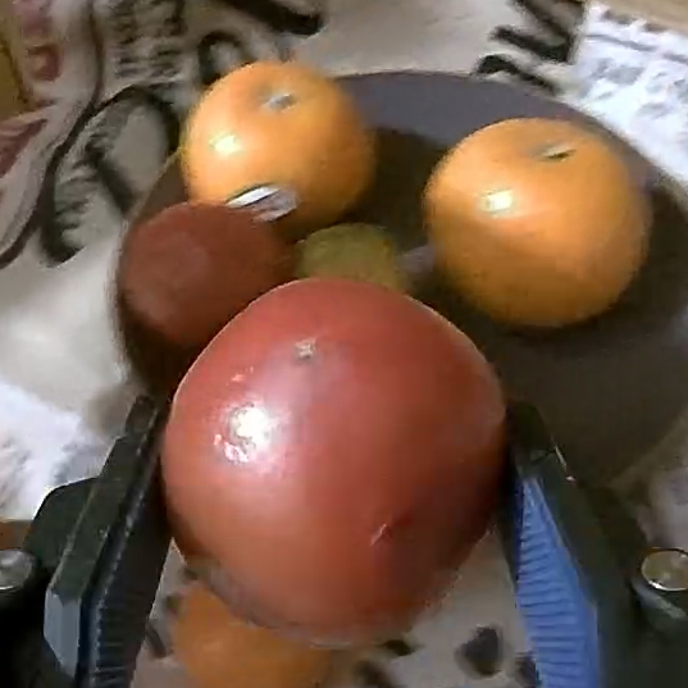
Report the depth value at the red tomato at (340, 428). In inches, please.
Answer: 3.6 inches.
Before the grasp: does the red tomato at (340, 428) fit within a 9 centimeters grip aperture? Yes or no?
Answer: Yes.
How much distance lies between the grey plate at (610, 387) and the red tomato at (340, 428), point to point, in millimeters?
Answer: 153 millimeters.
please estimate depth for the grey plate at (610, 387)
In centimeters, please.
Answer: 21.9 centimeters.
